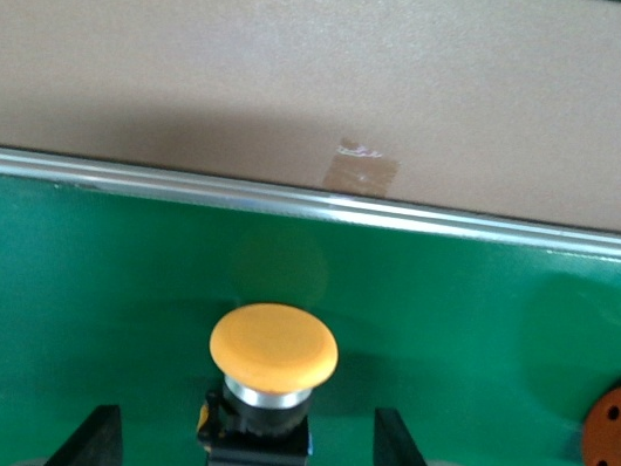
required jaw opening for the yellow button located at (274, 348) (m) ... 0.039
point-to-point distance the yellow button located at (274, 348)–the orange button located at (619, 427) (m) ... 0.135
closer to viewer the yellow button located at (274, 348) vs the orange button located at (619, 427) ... yellow button
